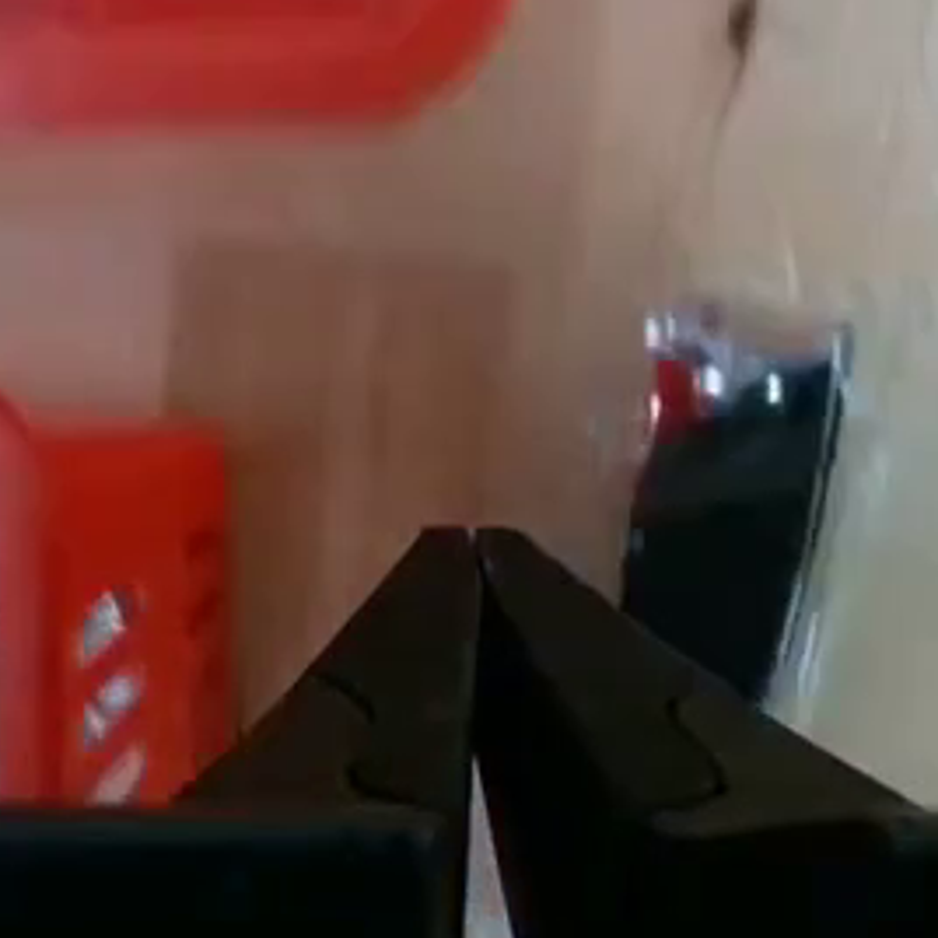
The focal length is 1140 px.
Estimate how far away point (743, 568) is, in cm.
10.9
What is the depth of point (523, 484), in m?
0.116
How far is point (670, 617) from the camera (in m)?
0.111
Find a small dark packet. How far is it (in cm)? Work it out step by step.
Location: (733, 512)
Opposite edges: (634, 492), (825, 512)
Apparent span = √((825 - 634)² + (512 - 492)²) = 192 px
True span ≈ 1.8 cm
Depth = focal length · true span / apparent span = 1140 · 1.8 / 192 = 10.7 cm
